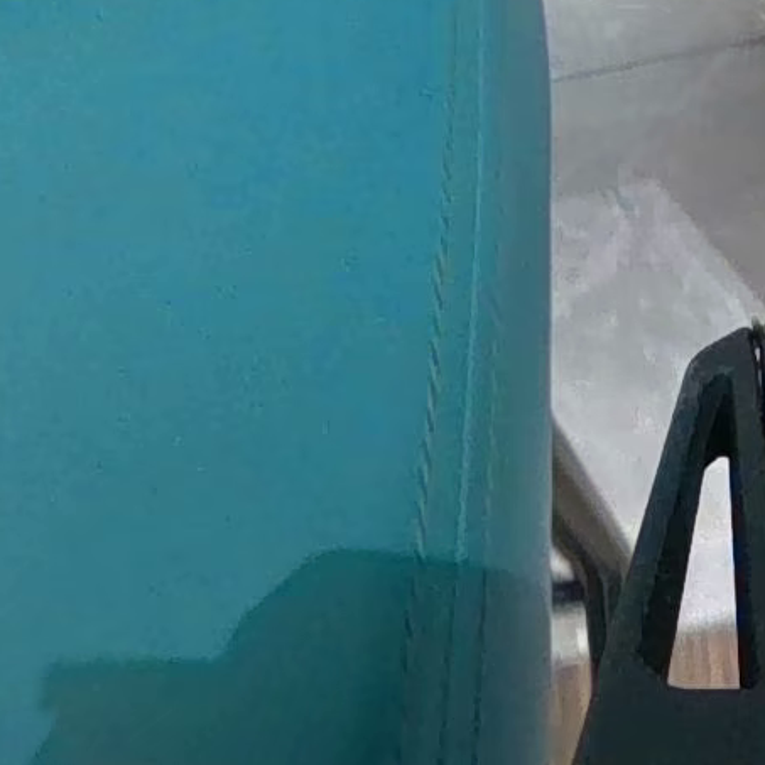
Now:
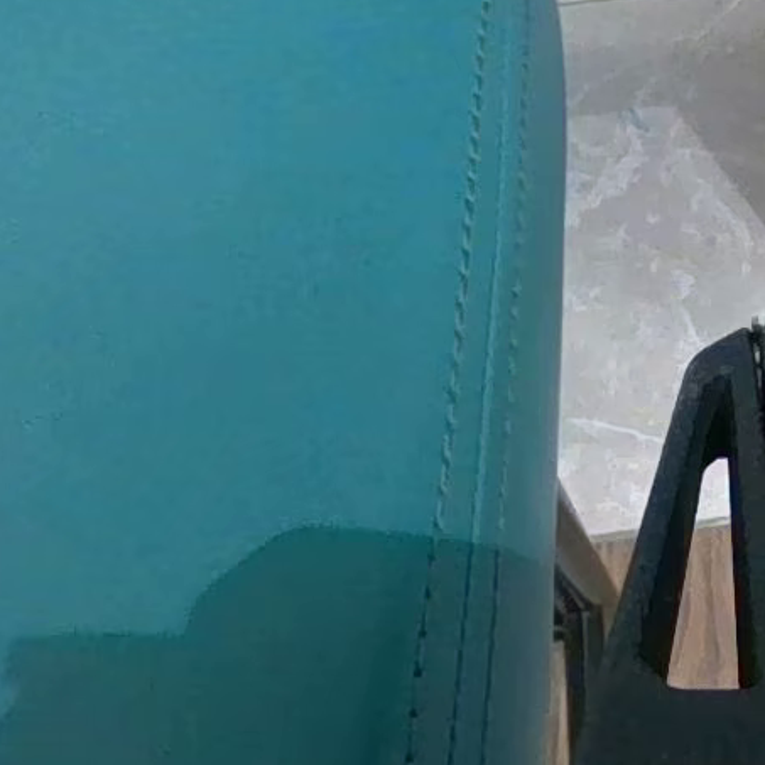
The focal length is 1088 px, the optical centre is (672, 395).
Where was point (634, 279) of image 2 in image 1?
[629, 368]
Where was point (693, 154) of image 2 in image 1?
[680, 231]
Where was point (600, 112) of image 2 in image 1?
[583, 193]
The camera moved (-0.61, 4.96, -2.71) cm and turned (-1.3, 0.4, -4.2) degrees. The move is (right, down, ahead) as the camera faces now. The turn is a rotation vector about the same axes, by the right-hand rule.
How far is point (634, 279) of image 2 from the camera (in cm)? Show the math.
Same point in image 1: (629, 368)
Lens distortion: small
With the camera's turn undone = (629, 368) rotated by (1.3, -0.4, 4.2) degrees = (624, 340)
Parallax in y = 340 − 279 = 61 px
Pixels from centre = 340 − 395 = -55 px
Depth = (focal length × move down − pixels from centre × move ahead) ÷ parallax = (1088 × 4.96 − (-55) × (-2.71)) ÷ 61 = (5396.48 − 149.05) ÷ 61 = 5247.43 ÷ 61 = 86.0 cm
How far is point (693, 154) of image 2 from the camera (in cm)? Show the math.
Same point in image 1: (680, 231)
Lens distortion: small
With the camera's turn undone = (680, 231) rotated by (1.3, -0.4, 4.2) degrees = (685, 206)
Parallax in y = 206 − 154 = 52 px
Pixels from centre = 206 − 395 = -189 px
Depth = (focal length × move down − pixels from centre × move ahead) ÷ parallax = (1088 × 4.96 − (-189) × (-2.71)) ÷ 52 = (5396.48 − 512.19) ÷ 52 = 4884.29 ÷ 52 = 93.9 cm
